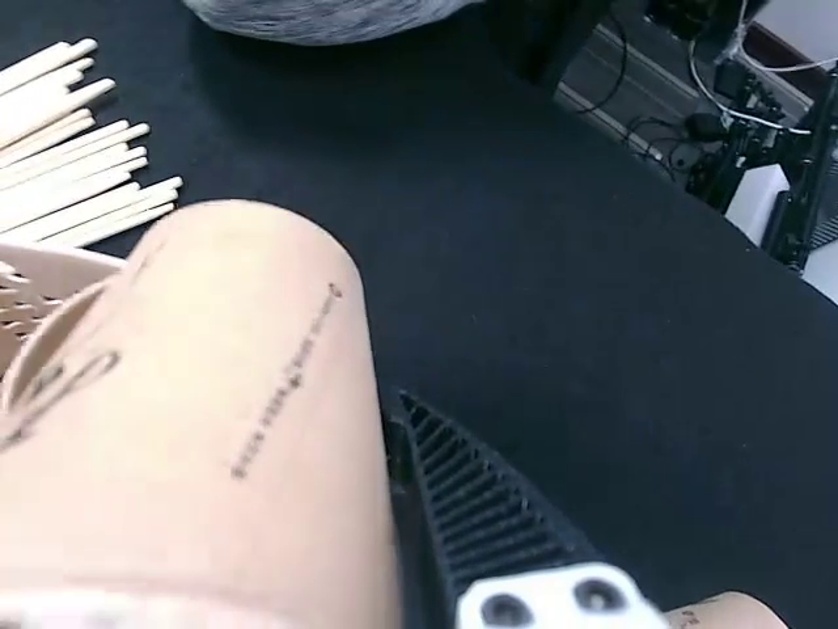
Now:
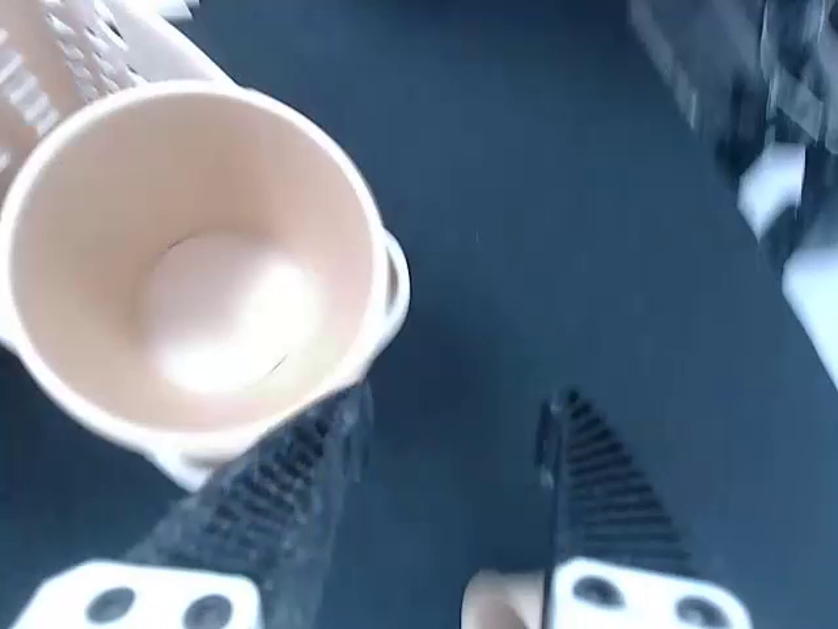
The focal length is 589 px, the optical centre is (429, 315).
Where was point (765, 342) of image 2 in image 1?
[804, 346]
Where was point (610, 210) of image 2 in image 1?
[607, 267]
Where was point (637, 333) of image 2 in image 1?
[674, 372]
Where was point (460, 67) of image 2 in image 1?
[432, 188]
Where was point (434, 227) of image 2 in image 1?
[449, 329]
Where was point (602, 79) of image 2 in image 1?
[560, 160]
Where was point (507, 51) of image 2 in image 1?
[468, 163]
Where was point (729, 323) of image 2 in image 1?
[761, 337]
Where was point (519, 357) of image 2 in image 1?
[567, 427]
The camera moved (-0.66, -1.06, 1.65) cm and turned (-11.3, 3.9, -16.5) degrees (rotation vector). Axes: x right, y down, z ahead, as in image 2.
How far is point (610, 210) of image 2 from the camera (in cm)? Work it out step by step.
In image 1: (607, 267)
Lens distortion: small
Without the rotation = (607, 267) rotated by (11.3, -3.9, 16.5) degrees = (592, 199)
Disparity in x = 592 − 610 = -18 px
Pixels from centre = 592 − 429 = 163 px
Depth = (focal length × move right − pixels from centre × move ahead) ÷ disparity = (589 × (-0.66) − 163 × 1.65) ÷ (-18) = (-388.74 − 268.95) ÷ (-18) = -657.69 ÷ (-18) = 36.5 cm
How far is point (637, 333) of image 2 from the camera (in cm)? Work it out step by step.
In image 1: (674, 372)
Lens distortion: small
Without the rotation = (674, 372) rotated by (11.3, -3.9, 16.5) degrees = (618, 317)
Disparity in x = 618 − 637 = -19 px
Pixels from centre = 618 − 429 = 189 px
Depth = (focal length × move right − pixels from centre × move ahead) ÷ disparity = (589 × (-0.66) − 189 × 1.65) ÷ (-19) = (-388.74 − 311.85) ÷ (-19) = -700.59 ÷ (-19) = 36.9 cm
